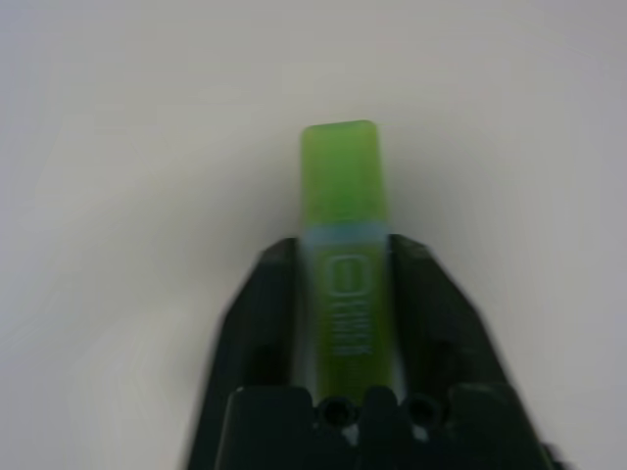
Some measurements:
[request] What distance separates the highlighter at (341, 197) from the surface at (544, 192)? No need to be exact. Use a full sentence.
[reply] The Euclidean distance from the highlighter at (341, 197) to the surface at (544, 192) measures 62 mm.
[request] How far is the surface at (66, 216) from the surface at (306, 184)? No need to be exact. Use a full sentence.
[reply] Measured point to point, the surface at (66, 216) and the surface at (306, 184) are 91 mm apart.
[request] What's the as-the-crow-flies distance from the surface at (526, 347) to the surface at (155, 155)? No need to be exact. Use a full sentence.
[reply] The segment joining the surface at (526, 347) and the surface at (155, 155) has a length of 135 mm.
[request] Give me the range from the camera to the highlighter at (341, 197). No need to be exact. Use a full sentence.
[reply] The highlighter at (341, 197) has a depth from the camera of 109 mm.
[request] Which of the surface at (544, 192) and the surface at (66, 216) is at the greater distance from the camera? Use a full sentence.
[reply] Measured from the camera, the farther of the surface at (544, 192) and the surface at (66, 216) is the surface at (66, 216).
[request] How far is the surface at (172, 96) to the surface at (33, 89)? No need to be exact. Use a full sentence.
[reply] The distance separating the surface at (172, 96) and the surface at (33, 89) is roughly 64 mm.
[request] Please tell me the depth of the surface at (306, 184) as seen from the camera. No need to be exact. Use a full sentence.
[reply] The camera sees the surface at (306, 184) at a depth of 112 mm.
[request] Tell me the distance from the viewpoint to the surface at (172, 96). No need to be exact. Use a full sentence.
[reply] The distance between the lens and the surface at (172, 96) is 147 mm.
